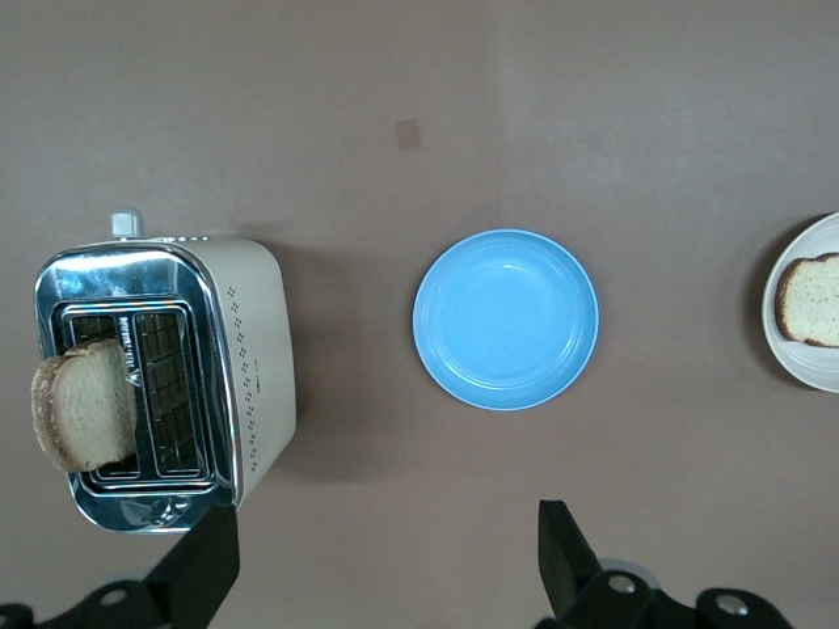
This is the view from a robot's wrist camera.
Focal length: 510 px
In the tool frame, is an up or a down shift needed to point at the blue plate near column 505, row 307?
up

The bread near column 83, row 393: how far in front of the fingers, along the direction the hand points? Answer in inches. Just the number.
8.8

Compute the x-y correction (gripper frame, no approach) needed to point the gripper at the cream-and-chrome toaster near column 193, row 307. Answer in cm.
left by 17.0 and up by 5.2

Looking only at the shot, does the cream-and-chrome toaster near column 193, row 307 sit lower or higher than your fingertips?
Higher

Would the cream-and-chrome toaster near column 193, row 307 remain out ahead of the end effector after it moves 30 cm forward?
Nope

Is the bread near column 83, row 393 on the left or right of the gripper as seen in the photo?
left

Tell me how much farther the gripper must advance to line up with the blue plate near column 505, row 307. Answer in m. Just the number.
0.398

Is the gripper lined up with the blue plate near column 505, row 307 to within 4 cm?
Nope

